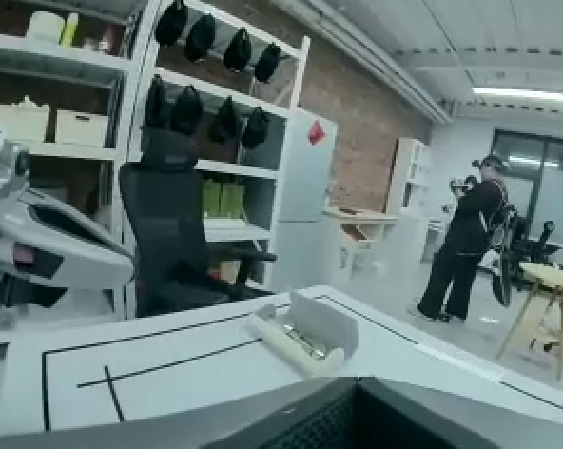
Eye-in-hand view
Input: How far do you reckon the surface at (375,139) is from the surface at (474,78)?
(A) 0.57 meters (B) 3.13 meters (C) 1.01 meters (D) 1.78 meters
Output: (D) 1.78 meters
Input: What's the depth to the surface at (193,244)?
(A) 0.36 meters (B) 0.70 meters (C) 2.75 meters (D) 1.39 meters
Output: (D) 1.39 meters
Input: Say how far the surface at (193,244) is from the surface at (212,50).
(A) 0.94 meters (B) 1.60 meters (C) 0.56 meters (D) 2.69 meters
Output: (B) 1.60 meters
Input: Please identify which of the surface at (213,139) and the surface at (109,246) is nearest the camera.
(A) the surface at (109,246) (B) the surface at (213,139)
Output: (A) the surface at (109,246)
